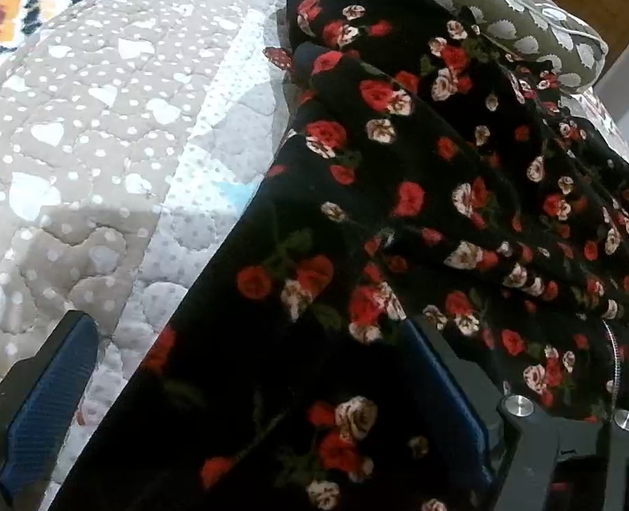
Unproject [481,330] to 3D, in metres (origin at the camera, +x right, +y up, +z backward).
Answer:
(0.072, -0.033, -0.168)

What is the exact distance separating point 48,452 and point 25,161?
9.9cm

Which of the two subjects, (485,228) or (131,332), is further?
(485,228)

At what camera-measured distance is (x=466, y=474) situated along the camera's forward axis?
0.245 ft

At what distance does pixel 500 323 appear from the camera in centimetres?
17.9

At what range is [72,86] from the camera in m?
0.142

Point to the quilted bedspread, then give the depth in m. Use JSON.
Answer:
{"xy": [34, 183], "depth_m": 0.115}

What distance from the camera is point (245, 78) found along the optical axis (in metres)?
0.194

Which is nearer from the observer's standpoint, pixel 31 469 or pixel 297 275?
pixel 31 469

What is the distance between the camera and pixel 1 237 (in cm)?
10.1

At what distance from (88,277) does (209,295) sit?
1.56 inches

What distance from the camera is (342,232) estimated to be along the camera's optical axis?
13.4 centimetres

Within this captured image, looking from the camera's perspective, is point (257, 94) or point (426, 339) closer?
point (426, 339)

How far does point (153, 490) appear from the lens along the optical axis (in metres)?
0.085

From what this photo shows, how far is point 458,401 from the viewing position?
0.275ft

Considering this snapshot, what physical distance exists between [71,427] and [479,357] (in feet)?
0.476

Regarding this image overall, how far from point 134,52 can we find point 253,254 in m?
0.130

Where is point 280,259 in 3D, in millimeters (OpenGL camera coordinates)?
(-9, -1, -117)
